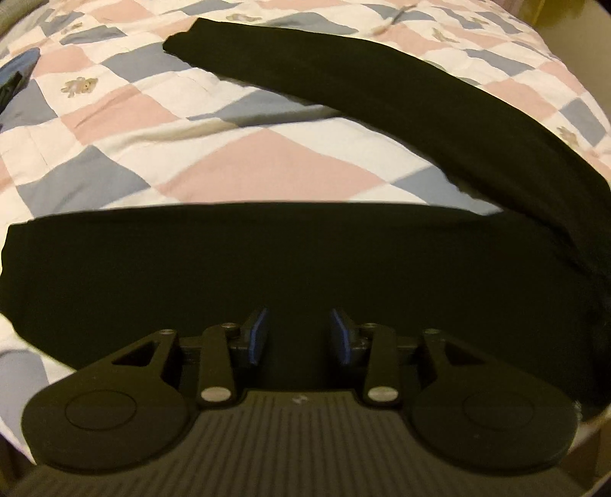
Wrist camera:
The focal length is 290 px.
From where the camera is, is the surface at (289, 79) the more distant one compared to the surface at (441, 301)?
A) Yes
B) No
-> A
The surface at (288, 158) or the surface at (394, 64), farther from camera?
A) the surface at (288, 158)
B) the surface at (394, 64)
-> B
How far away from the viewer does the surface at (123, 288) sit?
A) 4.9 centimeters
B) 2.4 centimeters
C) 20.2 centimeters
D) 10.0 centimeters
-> C
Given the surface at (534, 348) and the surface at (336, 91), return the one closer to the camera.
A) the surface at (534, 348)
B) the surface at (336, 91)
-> A
